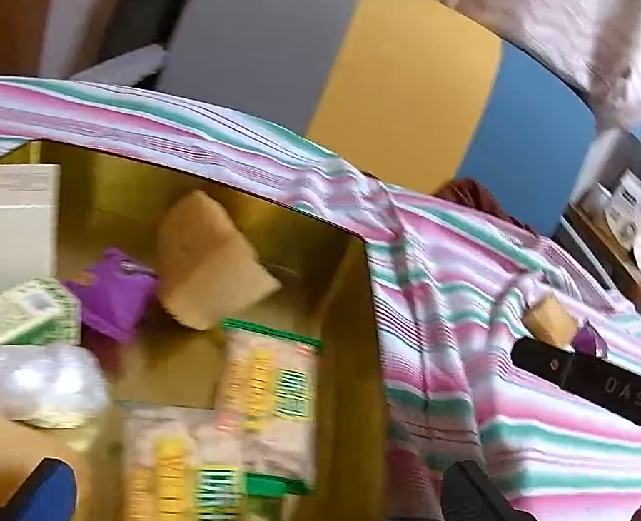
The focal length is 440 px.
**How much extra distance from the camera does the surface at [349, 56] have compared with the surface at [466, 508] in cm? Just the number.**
86.7

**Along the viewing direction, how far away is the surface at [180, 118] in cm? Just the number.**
49.5

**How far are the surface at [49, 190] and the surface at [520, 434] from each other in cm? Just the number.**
36.7

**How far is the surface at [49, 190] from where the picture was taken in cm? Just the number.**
21.6

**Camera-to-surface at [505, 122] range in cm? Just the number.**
103.6

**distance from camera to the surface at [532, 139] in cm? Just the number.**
105.8

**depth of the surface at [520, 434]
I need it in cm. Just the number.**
29.9

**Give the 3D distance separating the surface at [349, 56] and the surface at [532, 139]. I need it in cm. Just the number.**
52.4

